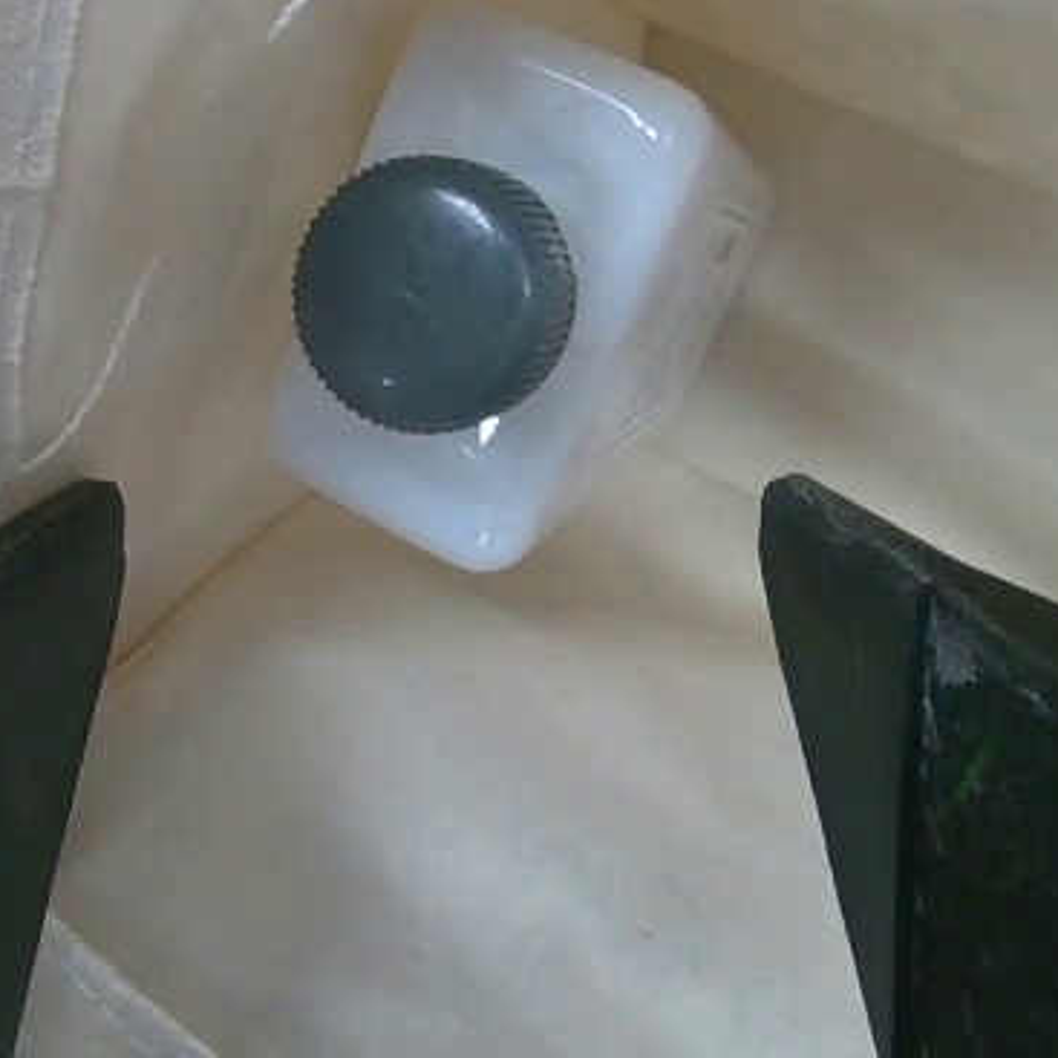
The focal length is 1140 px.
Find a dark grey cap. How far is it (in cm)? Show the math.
Pixel: (433, 295)
Endpoints: (292, 295), (575, 295)
Size in pixels = 575 − 292 = 283 px
Real size ≈ 3.6 cm
Distance = focal length × real size ÷ size in pixels = 1140 × 3.6 ÷ 283 = 14.5 cm
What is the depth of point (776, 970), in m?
0.169
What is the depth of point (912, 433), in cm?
29.1
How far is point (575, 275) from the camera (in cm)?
14.9
